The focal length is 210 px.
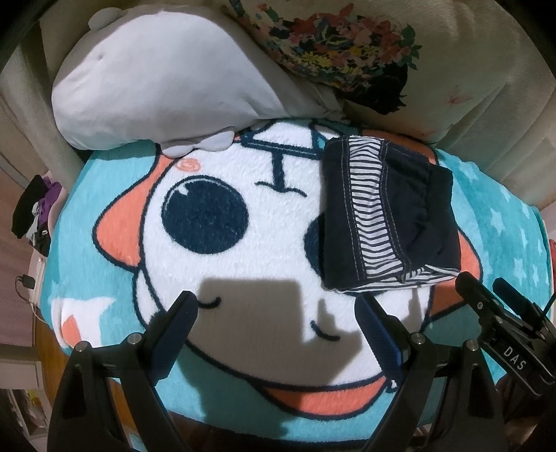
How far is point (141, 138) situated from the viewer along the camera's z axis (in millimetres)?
226

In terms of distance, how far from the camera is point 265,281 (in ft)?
0.631

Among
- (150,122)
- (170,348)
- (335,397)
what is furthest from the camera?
(150,122)

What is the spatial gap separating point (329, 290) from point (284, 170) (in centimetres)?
14.1

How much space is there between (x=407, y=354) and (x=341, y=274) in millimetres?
110

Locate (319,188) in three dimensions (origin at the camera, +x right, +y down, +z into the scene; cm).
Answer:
(4.8, -4.8, 23.1)

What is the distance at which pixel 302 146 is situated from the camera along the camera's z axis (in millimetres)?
252

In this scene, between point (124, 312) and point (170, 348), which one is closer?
point (170, 348)

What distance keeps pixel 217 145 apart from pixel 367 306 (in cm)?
24.4

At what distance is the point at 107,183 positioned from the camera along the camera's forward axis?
233 mm

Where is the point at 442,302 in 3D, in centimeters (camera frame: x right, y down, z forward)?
(19.1, 8.0, 17.9)

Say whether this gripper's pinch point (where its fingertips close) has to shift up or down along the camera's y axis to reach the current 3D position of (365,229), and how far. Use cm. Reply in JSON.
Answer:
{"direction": "up", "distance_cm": 3.7}

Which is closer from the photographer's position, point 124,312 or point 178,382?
point 178,382

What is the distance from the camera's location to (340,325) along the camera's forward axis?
0.577 ft

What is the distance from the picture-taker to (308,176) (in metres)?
0.237

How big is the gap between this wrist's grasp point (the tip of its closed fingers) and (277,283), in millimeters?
63

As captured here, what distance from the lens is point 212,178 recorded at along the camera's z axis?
237mm

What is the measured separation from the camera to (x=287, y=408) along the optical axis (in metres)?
0.146

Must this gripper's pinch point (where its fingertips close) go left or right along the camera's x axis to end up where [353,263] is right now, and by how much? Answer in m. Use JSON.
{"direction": "right", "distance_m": 0.063}

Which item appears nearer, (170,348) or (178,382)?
(170,348)

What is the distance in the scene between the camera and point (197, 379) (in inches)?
6.01

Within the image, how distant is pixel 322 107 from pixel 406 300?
0.864ft

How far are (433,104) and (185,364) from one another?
391 millimetres

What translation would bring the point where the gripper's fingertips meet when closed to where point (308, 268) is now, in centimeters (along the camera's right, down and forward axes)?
(3.1, -0.1, 6.8)

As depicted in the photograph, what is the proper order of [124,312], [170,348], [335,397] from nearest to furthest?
[170,348] → [335,397] → [124,312]

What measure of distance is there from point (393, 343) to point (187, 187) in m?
0.243

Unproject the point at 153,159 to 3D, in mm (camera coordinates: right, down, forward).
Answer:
(-169, -100, 251)
